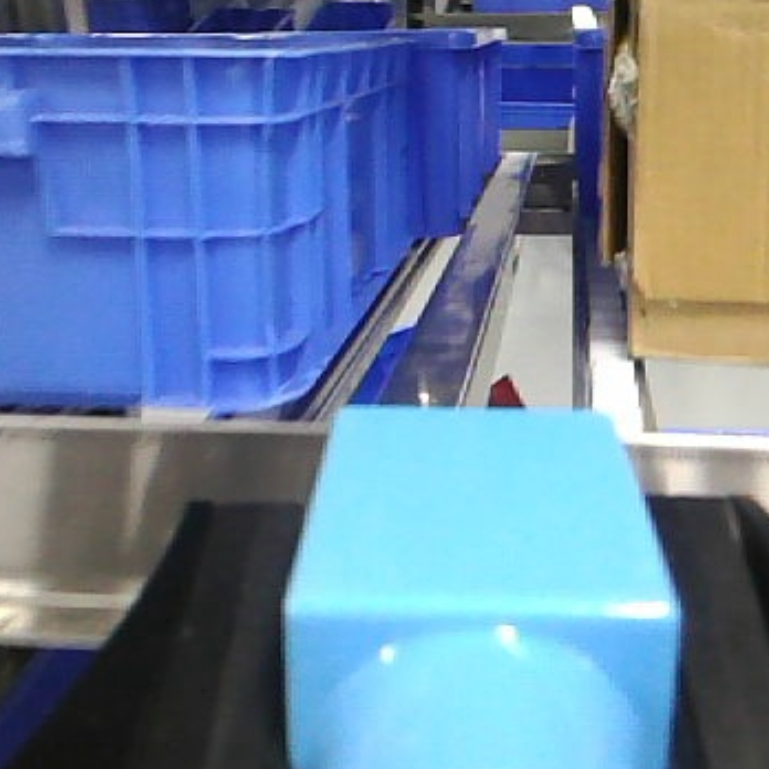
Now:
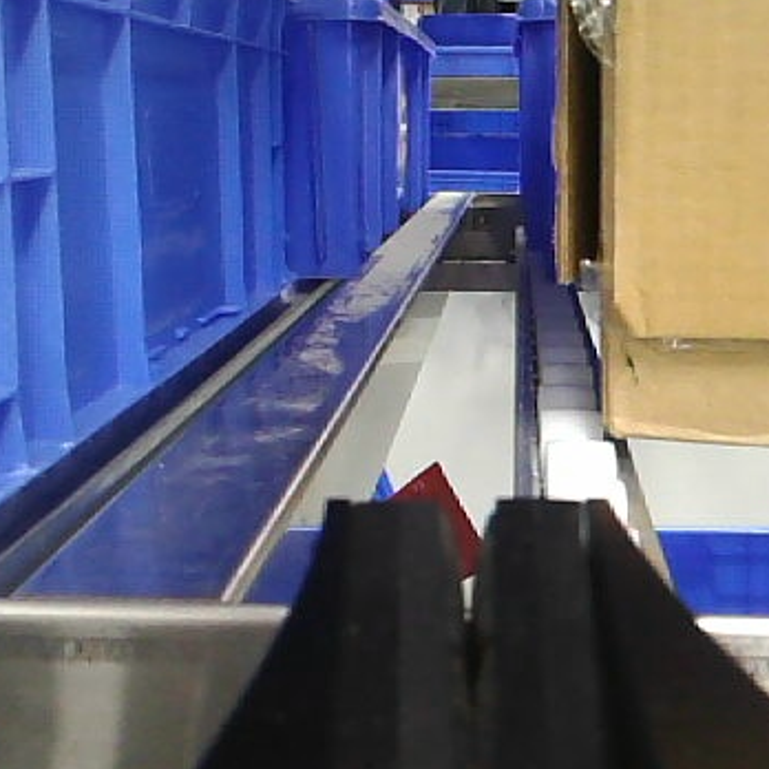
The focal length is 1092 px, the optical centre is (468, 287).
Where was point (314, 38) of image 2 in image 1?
[425, 63]
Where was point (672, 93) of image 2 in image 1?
[669, 159]
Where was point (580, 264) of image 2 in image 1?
[614, 254]
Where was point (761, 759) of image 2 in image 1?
on the gripper
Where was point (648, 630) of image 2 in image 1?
on the gripper
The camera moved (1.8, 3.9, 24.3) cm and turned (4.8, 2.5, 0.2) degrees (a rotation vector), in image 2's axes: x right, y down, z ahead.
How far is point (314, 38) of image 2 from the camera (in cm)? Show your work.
Match in image 1: (425, 63)
Lens distortion: small
Corrected for the turn = (425, 63) rotated by (-4.8, -2.5, -0.2) degrees = (377, 157)
Shift in y = 157 - 38 = 119 px
Pixels from centre = 157 - 287 = -130 px
Depth = (focal length × move down - pixels from centre × move ahead) / shift = (1092 × 3.9 - (-130) × 24.3) / 119 = (4258.8 - (-3159)) / 119 = 7417.8 / 119 = 62.3 cm
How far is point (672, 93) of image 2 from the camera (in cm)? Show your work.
Match in image 1: (669, 159)
Lens distortion: small
Corrected for the turn = (669, 159) rotated by (-4.8, -2.5, -0.2) degrees = (619, 251)
Shift in y = 251 - 93 = 158 px
Pixels from centre = 251 - 287 = -36 px
Depth = (focal length × move down - pixels from centre × move ahead) / shift = (1092 × 3.9 - (-36) × 24.3) / 158 = (4258.8 - (-874.8)) / 158 = 5133.6 / 158 = 32.5 cm
